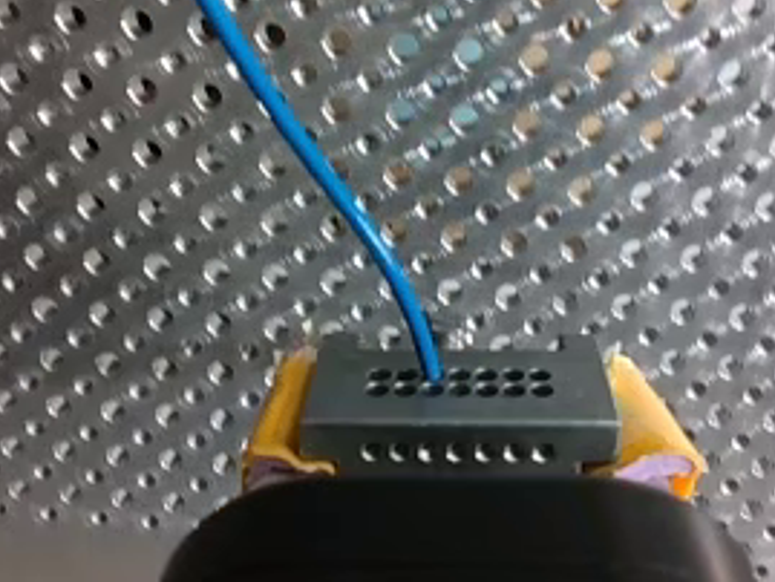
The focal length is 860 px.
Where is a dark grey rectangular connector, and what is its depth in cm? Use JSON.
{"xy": [517, 416], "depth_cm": 11.3}
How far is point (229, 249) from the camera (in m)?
0.29
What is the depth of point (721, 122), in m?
0.27
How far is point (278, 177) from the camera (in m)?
0.28
